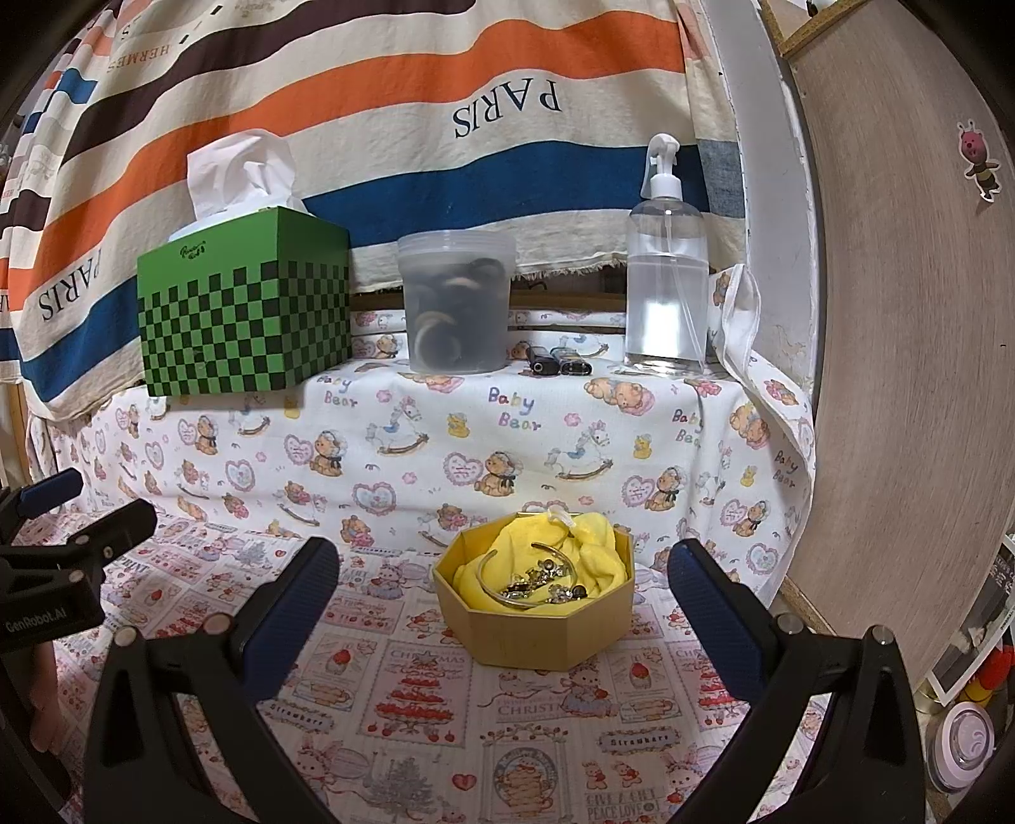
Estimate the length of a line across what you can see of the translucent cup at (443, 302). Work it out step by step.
Actual span ≈ 7.7 cm
Edge pixels: (404, 302), (508, 302)
Apparent span = 508 - 404 = 104 px
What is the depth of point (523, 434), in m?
0.26
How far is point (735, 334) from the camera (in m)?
0.26
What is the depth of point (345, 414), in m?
0.27
